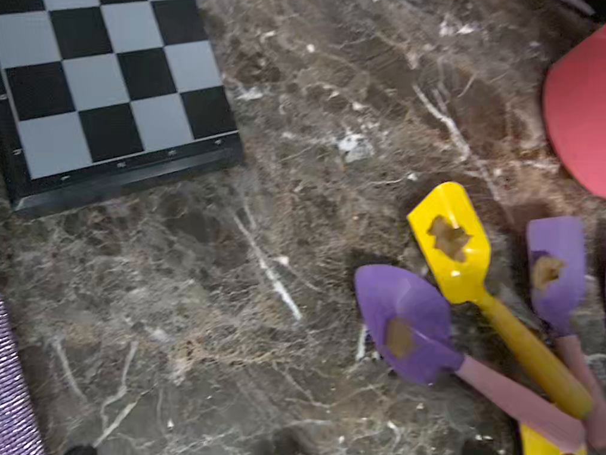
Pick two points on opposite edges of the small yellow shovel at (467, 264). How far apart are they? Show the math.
Real size ≈ 17.3 cm
Opposite edges: (426, 197), (544, 389)
Size in the image = √((544 - 426)² + (389 - 197)²) = 225 px
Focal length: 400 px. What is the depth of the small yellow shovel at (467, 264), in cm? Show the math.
Depth = focal length × real size / size in the image = 400 × 17.3 / 225 = 30.8 cm
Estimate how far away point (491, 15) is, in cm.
42.7
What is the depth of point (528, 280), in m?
0.37
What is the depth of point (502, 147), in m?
0.40
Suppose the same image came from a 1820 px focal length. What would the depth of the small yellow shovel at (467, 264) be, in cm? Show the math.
Depth = focal length × real size / size in the image = 1820 × 17.3 / 225 = 139.9 cm
